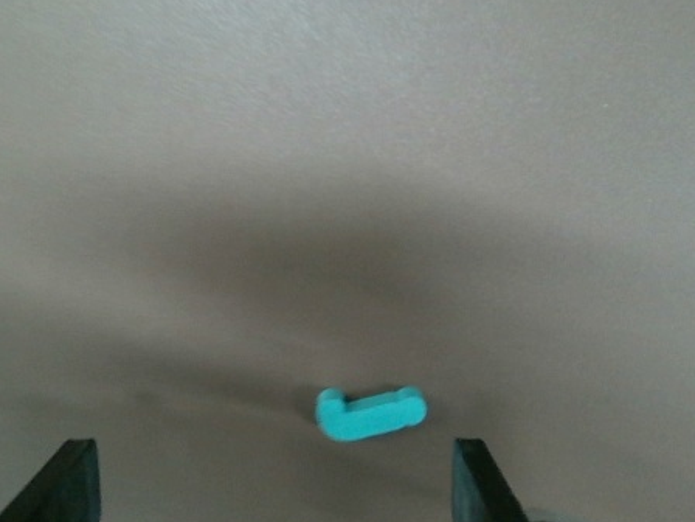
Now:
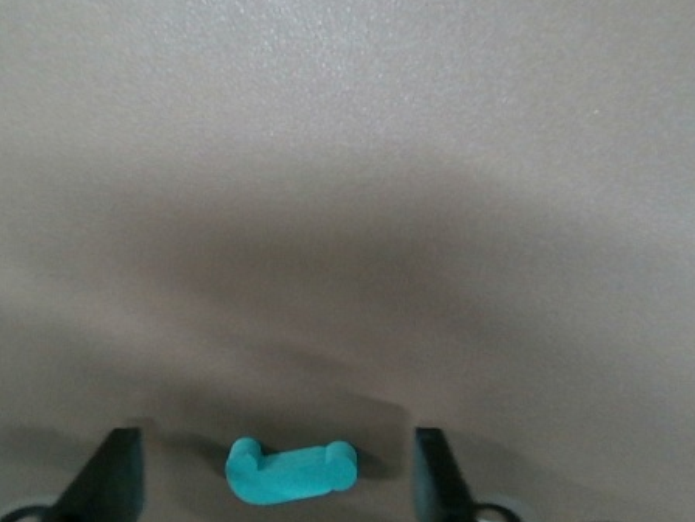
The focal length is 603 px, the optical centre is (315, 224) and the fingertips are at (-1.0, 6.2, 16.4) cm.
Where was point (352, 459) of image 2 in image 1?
[421, 400]
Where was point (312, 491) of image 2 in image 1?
[389, 427]
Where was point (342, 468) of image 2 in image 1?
[412, 408]
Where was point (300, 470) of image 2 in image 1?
[378, 411]
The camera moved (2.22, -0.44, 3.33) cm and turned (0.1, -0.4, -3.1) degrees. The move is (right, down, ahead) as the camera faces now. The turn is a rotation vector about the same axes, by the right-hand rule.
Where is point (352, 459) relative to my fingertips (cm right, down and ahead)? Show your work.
In image 1: (421, 400)
Lens distortion: small
Corrected for the turn = (421, 400) rotated by (-0.1, 0.4, 3.1) degrees = (416, 407)
Disparity in x = 416 - 352 = 64 px
Pixels from centre = 416 - 315 = 101 px
Depth = (focal length * move right - pixels from centre * move ahead) / disparity = (603 * 2.22 - 101 * 3.33) / 64 = (1338.66 - 336.33) / 64 = 1002.33 / 64 = 15.7 cm
Right of the camera = (x - centre x) * depth / focal length = (352 - 315) * 15.7 / 603 = 1.0 cm
Down from the camera = (y - centre y) * depth / focal length = (459 - 224) * 15.7 / 603 = 6.1 cm
Offset = (right, down, depth) - fingertips = (1.0, 6.1, 15.7) - (-1.0, 6.2, 16.4) = (2.0, -0.1, -0.7) cm
Between the fingers? maybe
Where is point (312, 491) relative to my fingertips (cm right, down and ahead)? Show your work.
In image 1: (389, 427)
Lens distortion: small
Corrected for the turn = (389, 427) rotated by (-0.1, 0.4, 3.1) degrees = (382, 432)
Disparity in x = 382 - 312 = 70 px
Pixels from centre = 382 - 315 = 67 px
Depth = (focal length * move right - pixels from centre * move ahead) / disparity = (603 * 2.22 - 67 * 3.33) / 70 = (1338.66 - 223.11) / 70 = 1115.55 / 70 = 15.9 cm
Right of the camera = (x - centre x) * depth / focal length = (312 - 315) * 15.9 / 603 = -0.1 cm
Down from the camera = (y - centre y) * depth / focal length = (491 - 224) * 15.9 / 603 = 7.0 cm
Offset = (right, down, depth) - fingertips = (-0.1, 7.0, 15.9) - (-1.0, 6.2, 16.4) = (0.9, 0.8, -0.5) cm
Between the fingers? yes
